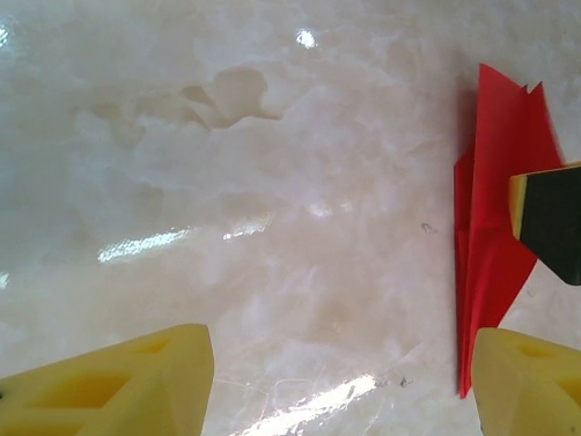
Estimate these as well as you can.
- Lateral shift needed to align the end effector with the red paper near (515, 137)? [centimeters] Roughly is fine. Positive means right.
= 11
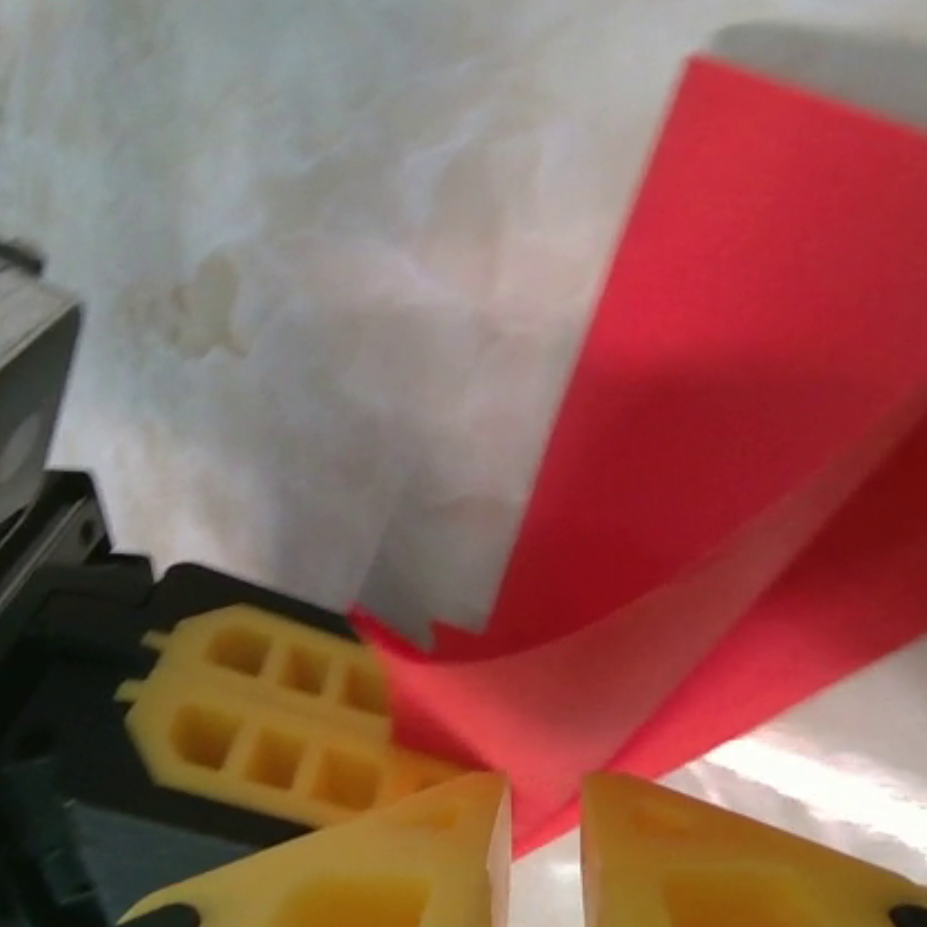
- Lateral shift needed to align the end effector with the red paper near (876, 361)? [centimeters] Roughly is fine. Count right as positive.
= 4
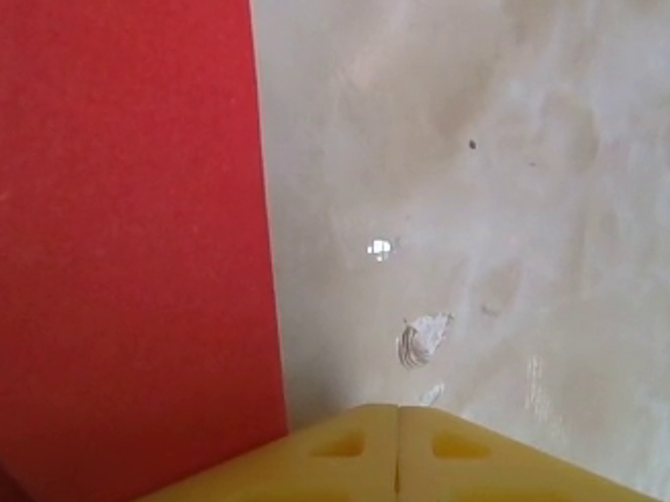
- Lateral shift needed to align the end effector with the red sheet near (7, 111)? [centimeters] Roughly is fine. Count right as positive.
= -3
